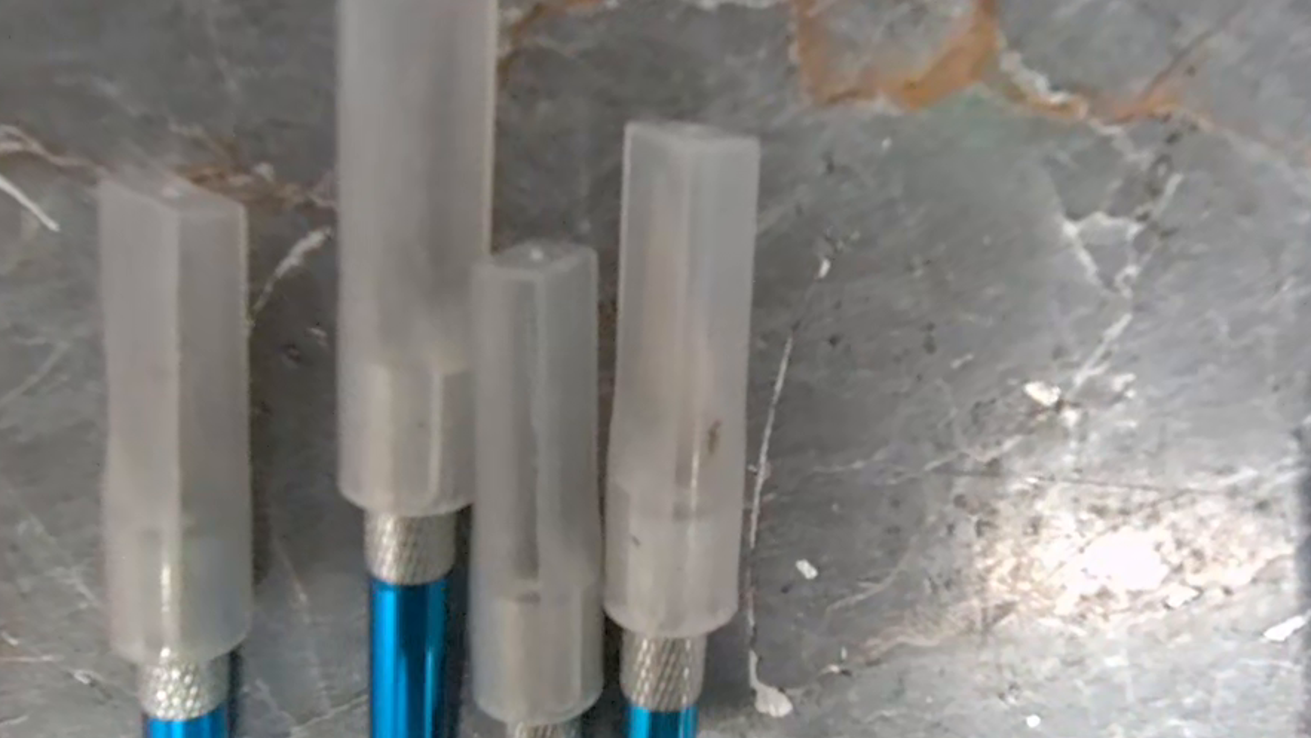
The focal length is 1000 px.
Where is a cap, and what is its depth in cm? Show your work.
Pixel: (541, 582)
Opposite edges: (535, 242), (535, 723)
Size in the image = 723 - 242 = 481 px
Actual size ≈ 4.3 cm
Distance from the camera = focal length * actual size / size in the image = 1000 * 4.3 / 481 = 8.9 cm
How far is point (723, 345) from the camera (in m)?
0.088
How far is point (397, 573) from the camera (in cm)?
9.1
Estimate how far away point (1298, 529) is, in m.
0.094
